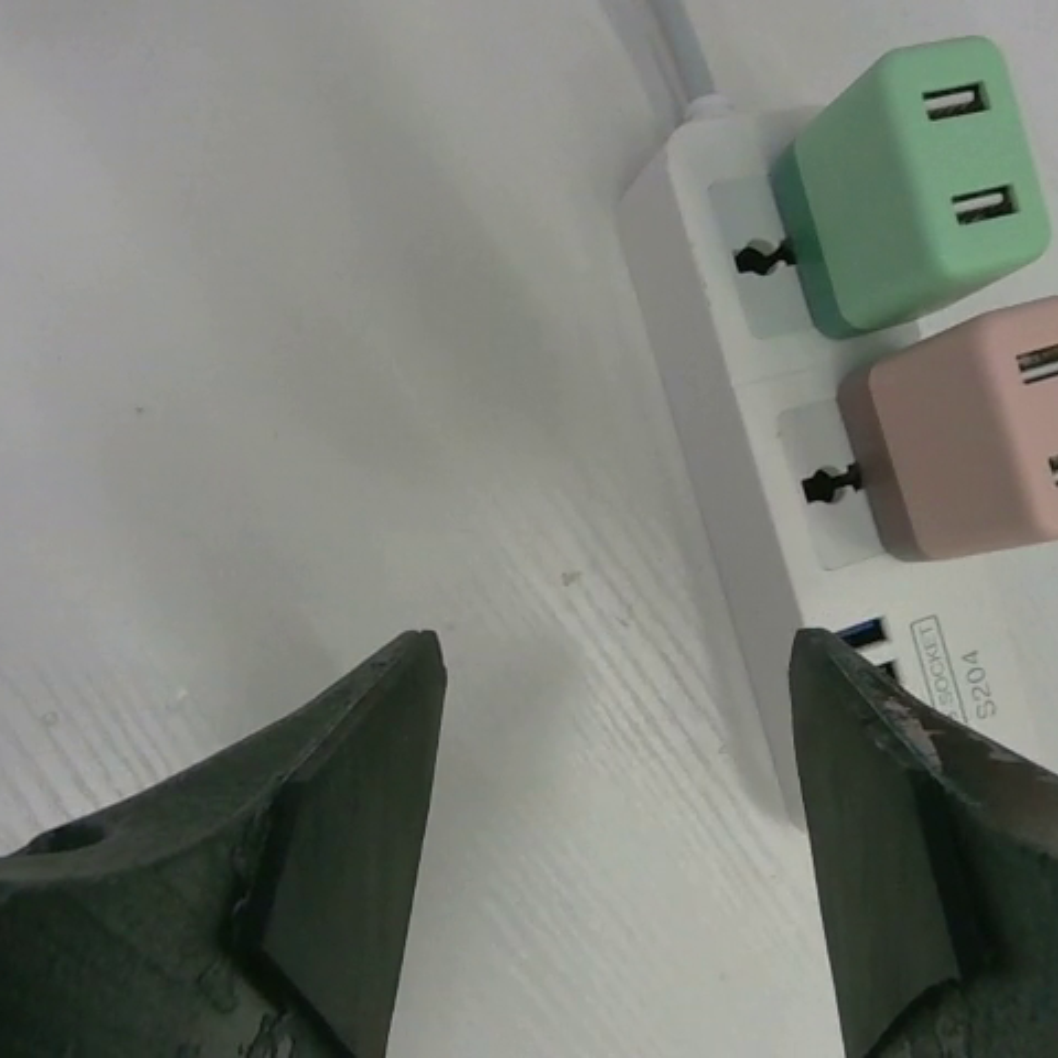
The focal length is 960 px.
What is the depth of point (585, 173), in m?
0.220
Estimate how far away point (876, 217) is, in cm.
17.0
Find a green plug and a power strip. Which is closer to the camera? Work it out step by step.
Green plug: at (909, 184), depth ≈ 15.9 cm
Power strip: at (730, 474), depth ≈ 20.4 cm
Comparison: 15.9 < 20.4
Answer: green plug
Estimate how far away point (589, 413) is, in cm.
21.4
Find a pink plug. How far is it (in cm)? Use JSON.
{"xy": [995, 424], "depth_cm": 16.0}
